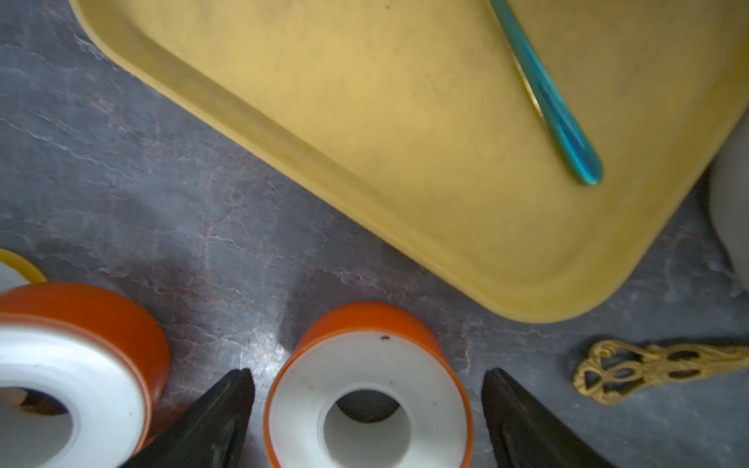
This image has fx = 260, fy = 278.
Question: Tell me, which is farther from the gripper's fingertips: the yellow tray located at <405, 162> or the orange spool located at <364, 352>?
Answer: the yellow tray

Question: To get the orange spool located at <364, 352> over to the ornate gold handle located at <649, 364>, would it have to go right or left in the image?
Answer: right

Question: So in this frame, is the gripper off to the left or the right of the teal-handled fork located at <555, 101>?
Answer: left

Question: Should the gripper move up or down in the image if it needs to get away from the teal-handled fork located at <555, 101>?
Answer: down

